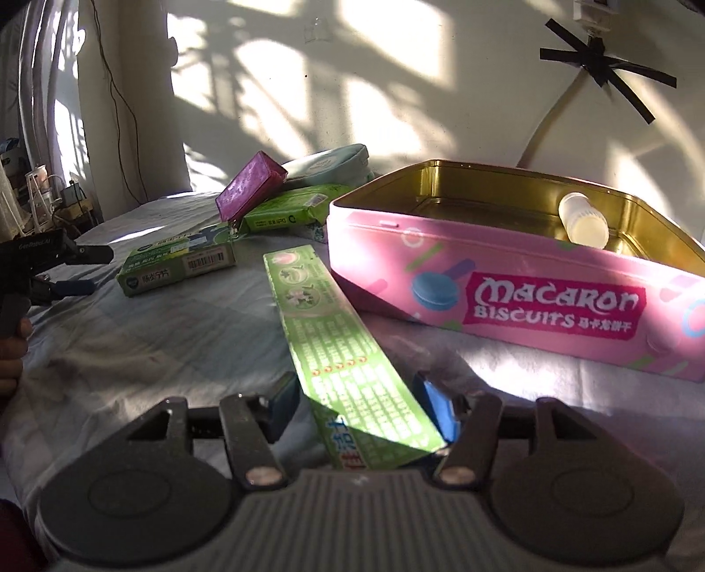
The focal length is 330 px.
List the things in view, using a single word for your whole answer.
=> Packages
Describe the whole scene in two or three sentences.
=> A pink tin with a gold interior sits on a cloth-covered surface, with a small white container inside it. Several boxes and packets lie to its left, and a long green box rests between the dark gripper jaws in the foreground. Patches of sunlight and shadow fall across the pale wall behind.
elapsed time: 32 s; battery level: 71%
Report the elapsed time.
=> 32 s
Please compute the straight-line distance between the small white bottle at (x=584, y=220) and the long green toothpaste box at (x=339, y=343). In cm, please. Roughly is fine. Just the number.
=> 30
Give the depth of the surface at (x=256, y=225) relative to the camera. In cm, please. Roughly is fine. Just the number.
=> 36
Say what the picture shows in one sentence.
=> The picture shows a dark gripper at a long green box on a cloth-covered surface, beside a pink macaron biscuit tin and other small packages.
